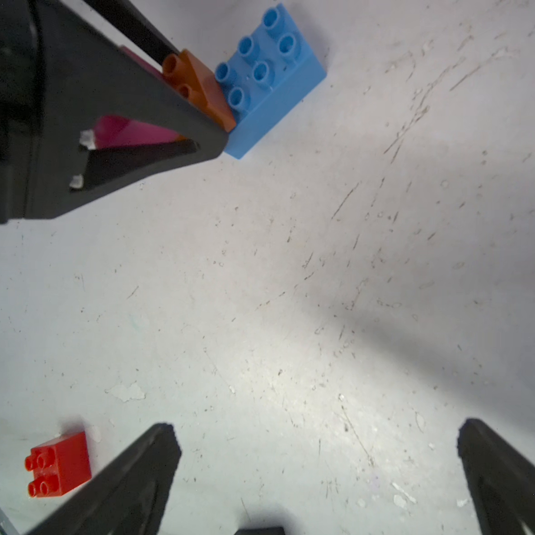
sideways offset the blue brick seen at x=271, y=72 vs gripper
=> About 21 mm to the left.
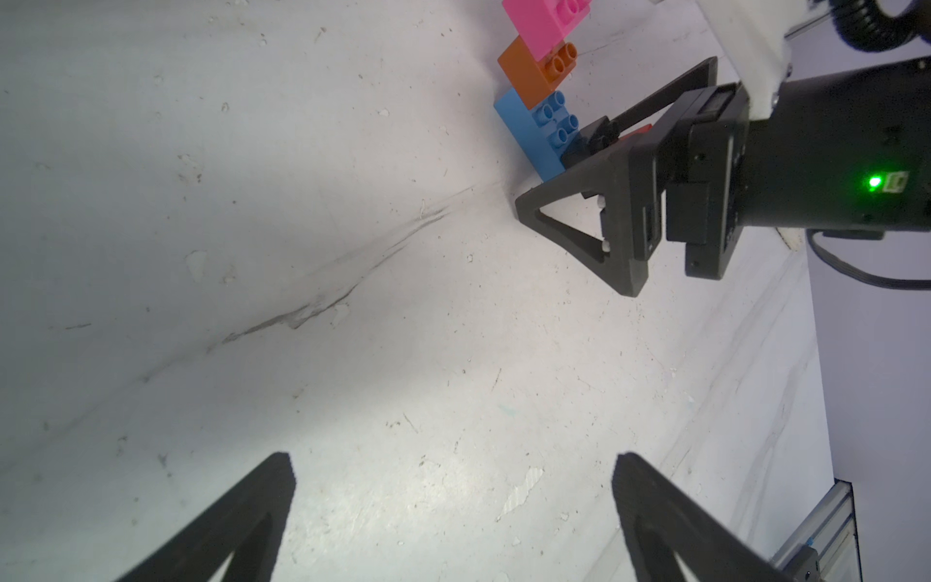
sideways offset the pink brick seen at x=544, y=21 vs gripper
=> About 40 mm to the right.
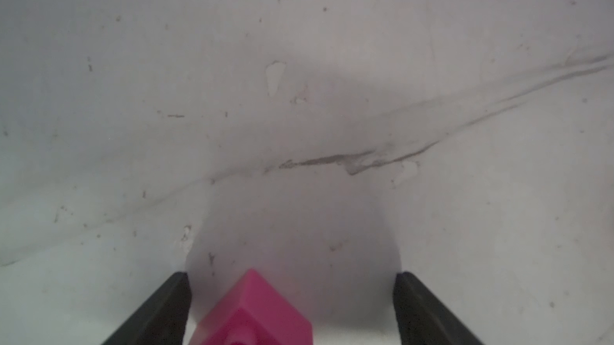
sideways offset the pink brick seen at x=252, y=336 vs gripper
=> About 12 mm to the left.
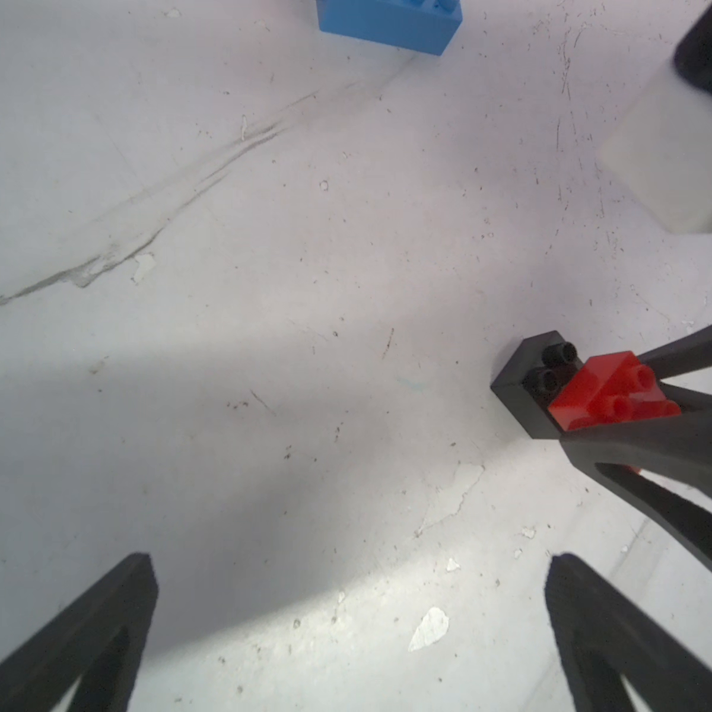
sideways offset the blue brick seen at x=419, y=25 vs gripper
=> About 28 mm to the right.
